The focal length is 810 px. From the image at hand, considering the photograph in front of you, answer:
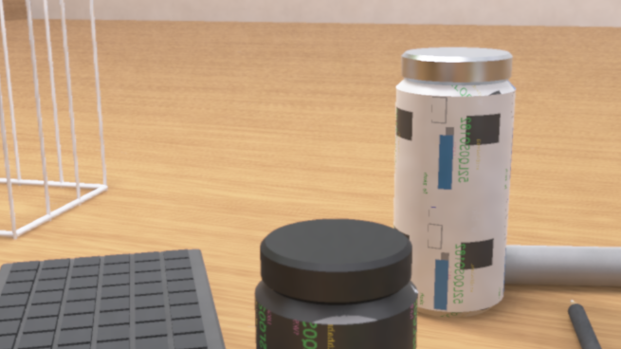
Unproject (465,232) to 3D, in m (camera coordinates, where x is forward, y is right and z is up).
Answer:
(0.450, 0.087, -0.033)

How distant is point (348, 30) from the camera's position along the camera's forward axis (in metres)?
2.740

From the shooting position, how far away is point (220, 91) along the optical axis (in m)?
1.371

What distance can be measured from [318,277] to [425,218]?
0.633 feet

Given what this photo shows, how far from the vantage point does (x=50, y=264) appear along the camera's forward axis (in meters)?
0.511

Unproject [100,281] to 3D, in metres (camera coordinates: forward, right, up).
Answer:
(0.490, -0.129, -0.065)

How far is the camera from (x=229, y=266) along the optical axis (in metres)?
0.552

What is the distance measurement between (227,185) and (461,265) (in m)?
0.354

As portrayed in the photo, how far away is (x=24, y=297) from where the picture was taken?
1.505 ft

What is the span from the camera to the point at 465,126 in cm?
43.5

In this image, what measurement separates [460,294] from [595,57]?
5.033 feet

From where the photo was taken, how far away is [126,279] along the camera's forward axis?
485 mm

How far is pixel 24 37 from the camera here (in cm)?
259.1

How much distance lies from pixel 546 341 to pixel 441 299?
0.202 feet
